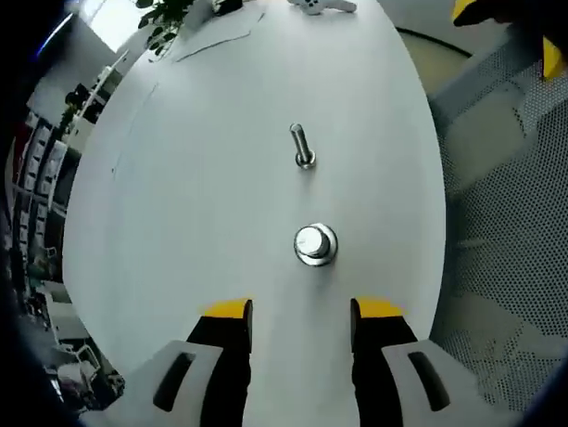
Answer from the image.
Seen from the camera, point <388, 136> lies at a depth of 183 mm.
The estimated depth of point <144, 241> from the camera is 240 mm.
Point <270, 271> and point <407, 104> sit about 259 mm from each other.
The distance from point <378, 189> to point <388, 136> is 66 mm.
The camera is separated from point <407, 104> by 184 mm.
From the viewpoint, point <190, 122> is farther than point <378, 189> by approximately 88 mm.
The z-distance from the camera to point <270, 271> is 186 mm.
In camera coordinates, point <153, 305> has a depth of 214 mm.
